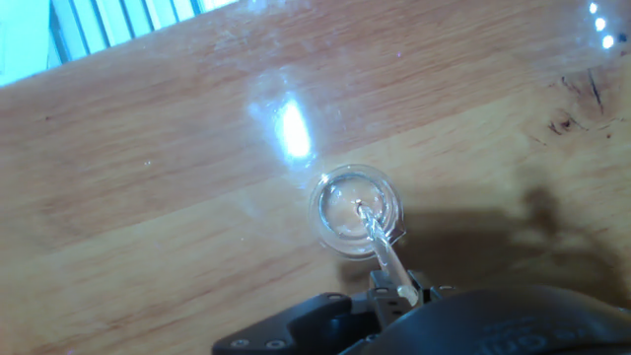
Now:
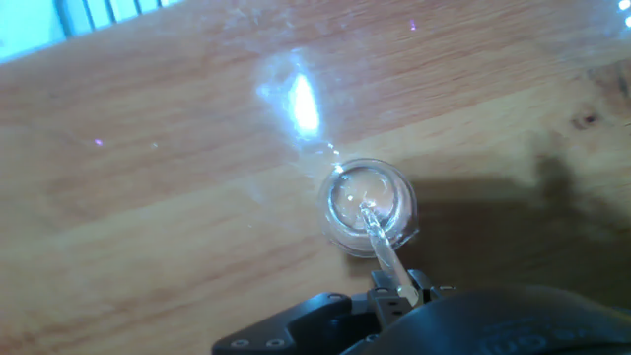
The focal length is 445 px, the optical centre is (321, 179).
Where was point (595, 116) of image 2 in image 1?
[570, 121]
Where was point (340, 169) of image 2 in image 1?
[330, 176]
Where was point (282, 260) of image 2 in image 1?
[275, 272]
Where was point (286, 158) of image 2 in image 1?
[276, 171]
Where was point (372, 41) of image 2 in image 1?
[355, 57]
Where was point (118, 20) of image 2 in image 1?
[113, 45]
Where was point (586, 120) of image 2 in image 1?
[562, 125]
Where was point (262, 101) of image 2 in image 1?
[252, 117]
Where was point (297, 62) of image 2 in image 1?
[285, 79]
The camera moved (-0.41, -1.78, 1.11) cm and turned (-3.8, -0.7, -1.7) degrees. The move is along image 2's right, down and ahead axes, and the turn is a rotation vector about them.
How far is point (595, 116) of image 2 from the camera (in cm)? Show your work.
Same point in image 1: (570, 121)
Lens distortion: small
With the camera's turn undone = (570, 121) rotated by (3.8, 0.7, 1.7) degrees = (582, 98)
Disparity in y = 98 − 116 = -18 px
Pixels from centre = 98 − 179 = -81 px
Depth = (focal length × move down − pixels from centre × move ahead) ÷ disparity = (445 × (-1.78) − (-81) × 1.11) ÷ (-18) = (-792.1 − (-89.91)) ÷ (-18) = -702.19 ÷ (-18) = 39.0 cm
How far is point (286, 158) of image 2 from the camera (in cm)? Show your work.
Same point in image 1: (276, 171)
Lens distortion: small
With the camera's turn undone = (276, 171) rotated by (3.8, 0.7, 1.7) degrees = (282, 140)
Disparity in y = 140 − 158 = -18 px
Pixels from centre = 140 − 179 = -39 px
Depth = (focal length × move down − pixels from centre × move ahead) ÷ disparity = (445 × (-1.78) − (-39) × 1.11) ÷ (-18) = (-792.1 − (-43.29)) ÷ (-18) = -748.81 ÷ (-18) = 41.6 cm
